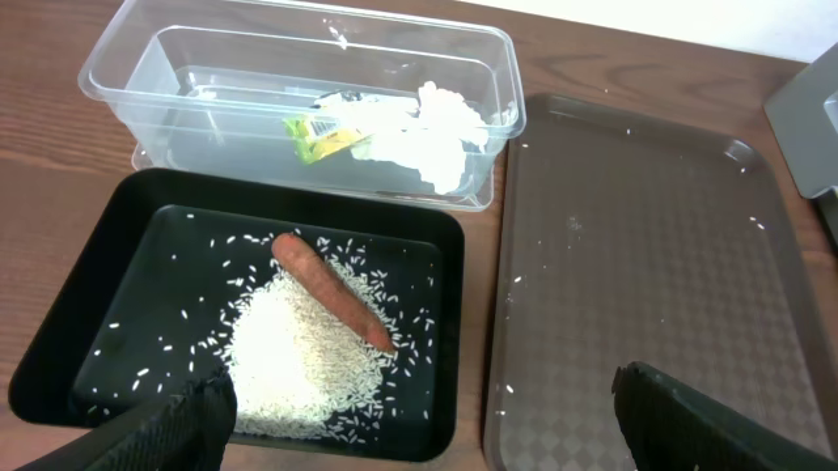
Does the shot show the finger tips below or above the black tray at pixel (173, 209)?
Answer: In the shot, the finger tips are below the black tray at pixel (173, 209).
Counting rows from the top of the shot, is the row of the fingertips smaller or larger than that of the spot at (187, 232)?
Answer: The row number is larger for the fingertips.
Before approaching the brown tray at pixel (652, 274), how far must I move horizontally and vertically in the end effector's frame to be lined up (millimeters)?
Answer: The gripper should go 215 millimetres right and 133 millimetres down.
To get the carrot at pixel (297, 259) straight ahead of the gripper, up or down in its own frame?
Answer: In the gripper's own frame, the vertical direction toward the carrot at pixel (297, 259) is down.
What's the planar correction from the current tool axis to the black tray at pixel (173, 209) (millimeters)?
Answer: It's 210 millimetres left and 66 millimetres down.
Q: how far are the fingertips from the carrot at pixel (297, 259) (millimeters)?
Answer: My estimate: 244 millimetres.
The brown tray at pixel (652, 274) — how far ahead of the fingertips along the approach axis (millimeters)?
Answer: Roughly 268 millimetres.
